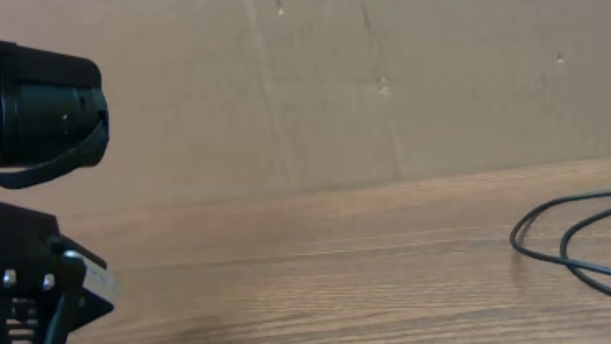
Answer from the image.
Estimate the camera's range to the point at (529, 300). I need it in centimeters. Around 37.3 cm
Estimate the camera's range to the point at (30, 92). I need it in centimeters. Around 31.2 cm
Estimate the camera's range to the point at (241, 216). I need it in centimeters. Around 68.0 cm
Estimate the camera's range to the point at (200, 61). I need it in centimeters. Around 68.6 cm
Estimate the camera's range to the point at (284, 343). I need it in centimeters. Around 41.4 cm
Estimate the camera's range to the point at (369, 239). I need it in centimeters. Around 52.9 cm
